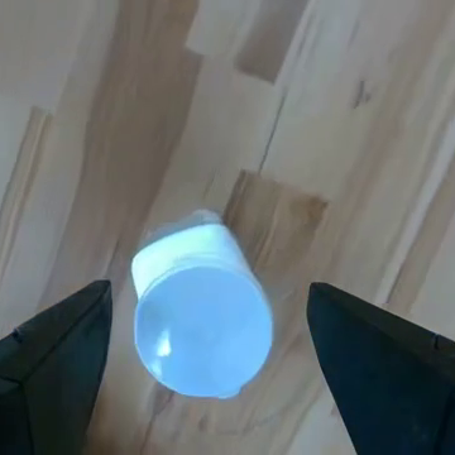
[INFO] wrist frame vert delta from the tool axis to the white bottle at (201, 324): 10mm down
[INFO] gripper lateral delta to the white bottle at (201, 324): 4mm to the left
